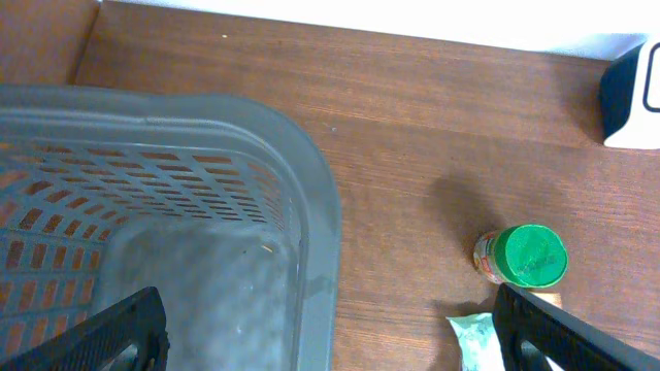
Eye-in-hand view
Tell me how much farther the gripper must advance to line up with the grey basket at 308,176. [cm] About 8.5 centimetres.
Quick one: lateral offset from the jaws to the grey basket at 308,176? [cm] 1.1 centimetres to the left, roughly.
